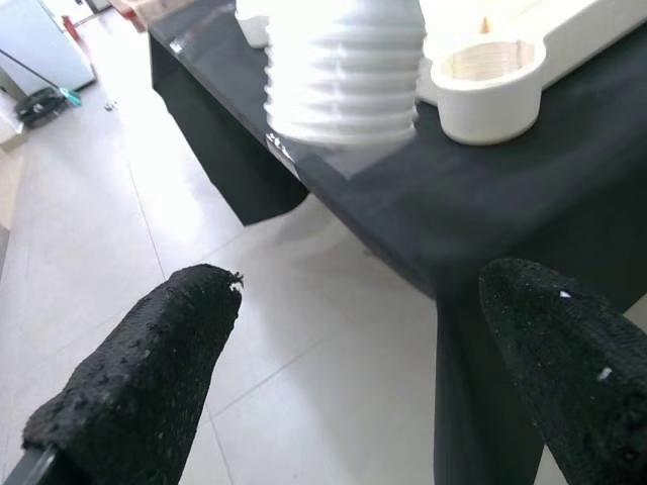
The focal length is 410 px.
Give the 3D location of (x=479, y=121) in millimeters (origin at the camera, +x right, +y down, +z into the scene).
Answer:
(81, -66, 209)

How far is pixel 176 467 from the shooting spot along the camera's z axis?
0.07 metres

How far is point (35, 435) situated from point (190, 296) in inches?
1.26

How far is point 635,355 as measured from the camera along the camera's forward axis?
6.0 centimetres

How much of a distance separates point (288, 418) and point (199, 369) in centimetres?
95.9

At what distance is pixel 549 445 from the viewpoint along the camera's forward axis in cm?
7.5

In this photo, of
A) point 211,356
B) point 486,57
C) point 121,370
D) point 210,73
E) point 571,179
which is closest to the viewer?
point 121,370

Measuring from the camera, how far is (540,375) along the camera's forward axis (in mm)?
77

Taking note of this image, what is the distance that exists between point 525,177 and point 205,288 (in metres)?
0.17

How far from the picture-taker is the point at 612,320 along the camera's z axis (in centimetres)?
6.7

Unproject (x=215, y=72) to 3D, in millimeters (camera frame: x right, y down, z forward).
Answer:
(-121, -202, 461)

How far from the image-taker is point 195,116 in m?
0.89

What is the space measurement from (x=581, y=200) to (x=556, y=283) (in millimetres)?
131

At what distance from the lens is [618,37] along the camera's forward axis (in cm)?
23.2

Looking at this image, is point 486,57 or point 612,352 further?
point 486,57

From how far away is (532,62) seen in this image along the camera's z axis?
0.20m

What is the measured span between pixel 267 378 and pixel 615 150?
0.99 metres

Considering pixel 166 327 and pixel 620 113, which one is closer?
pixel 166 327

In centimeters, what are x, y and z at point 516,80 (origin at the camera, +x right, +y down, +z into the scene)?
(9.3, -8.2, 19.4)

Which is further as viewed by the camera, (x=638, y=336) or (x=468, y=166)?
(x=468, y=166)

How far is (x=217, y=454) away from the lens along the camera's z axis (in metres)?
0.97

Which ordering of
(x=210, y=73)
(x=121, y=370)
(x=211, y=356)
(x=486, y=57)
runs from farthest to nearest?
1. (x=210, y=73)
2. (x=486, y=57)
3. (x=211, y=356)
4. (x=121, y=370)
